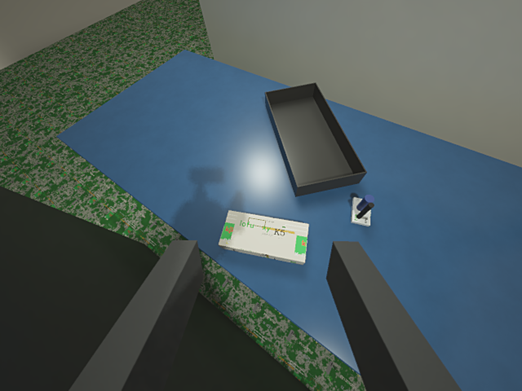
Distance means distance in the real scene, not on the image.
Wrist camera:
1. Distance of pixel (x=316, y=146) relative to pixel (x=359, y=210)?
Approximately 225 mm
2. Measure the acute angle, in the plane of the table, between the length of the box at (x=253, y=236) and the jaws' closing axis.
Approximately 11°
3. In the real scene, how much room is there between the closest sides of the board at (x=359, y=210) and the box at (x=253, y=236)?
Approximately 107 mm
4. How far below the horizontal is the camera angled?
Approximately 62°
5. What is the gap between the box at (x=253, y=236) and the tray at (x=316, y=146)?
Approximately 81 mm
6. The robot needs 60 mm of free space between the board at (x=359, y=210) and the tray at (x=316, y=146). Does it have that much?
No
